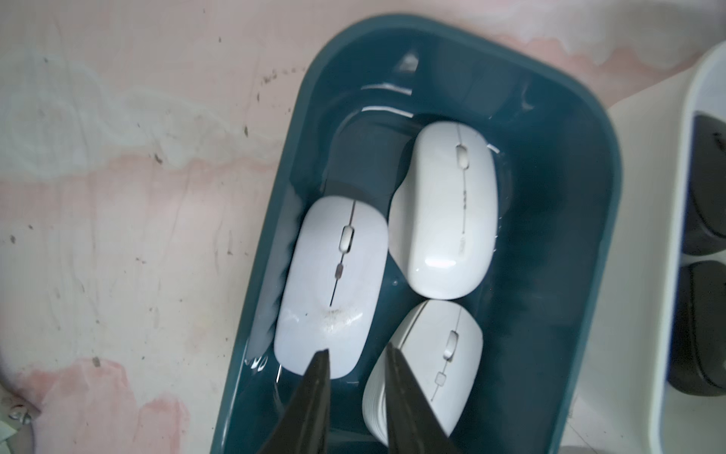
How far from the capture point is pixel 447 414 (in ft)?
0.522

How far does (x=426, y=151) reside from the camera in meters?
0.160

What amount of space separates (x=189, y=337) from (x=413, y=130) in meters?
0.201

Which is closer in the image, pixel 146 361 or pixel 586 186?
pixel 586 186

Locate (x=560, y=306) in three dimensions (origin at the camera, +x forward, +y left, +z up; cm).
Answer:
(13.9, -11.1, -4.3)

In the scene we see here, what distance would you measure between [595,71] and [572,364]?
0.207 metres

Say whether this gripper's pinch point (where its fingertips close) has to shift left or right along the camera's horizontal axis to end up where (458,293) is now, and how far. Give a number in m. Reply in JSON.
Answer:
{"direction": "right", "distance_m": 0.065}

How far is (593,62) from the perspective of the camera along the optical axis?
199 millimetres

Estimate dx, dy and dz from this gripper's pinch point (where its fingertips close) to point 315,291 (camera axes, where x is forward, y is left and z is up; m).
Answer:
(0.058, 0.025, 0.011)

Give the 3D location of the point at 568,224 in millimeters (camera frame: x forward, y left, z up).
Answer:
(141, -117, -2)

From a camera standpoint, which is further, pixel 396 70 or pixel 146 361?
pixel 146 361

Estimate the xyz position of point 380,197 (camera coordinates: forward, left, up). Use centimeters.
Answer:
(18.1, -1.6, 1.6)

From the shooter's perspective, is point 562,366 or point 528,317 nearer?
point 562,366

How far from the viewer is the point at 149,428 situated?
0.169 m

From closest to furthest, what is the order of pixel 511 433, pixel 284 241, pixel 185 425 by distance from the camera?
pixel 284 241 < pixel 511 433 < pixel 185 425

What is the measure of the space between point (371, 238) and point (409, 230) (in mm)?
24

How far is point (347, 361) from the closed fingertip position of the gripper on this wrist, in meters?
0.066

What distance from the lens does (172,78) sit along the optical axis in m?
0.163

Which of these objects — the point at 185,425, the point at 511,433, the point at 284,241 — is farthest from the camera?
the point at 185,425

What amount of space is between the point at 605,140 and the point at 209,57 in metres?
0.230

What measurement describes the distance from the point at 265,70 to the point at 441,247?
0.157 metres

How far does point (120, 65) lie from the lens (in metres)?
0.159

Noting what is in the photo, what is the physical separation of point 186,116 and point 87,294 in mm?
123

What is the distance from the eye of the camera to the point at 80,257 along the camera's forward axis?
0.160 metres

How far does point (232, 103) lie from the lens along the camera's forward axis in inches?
6.62

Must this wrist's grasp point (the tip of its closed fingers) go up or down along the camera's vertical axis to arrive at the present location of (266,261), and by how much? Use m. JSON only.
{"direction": "up", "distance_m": 0.034}

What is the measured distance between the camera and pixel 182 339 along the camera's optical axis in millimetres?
169
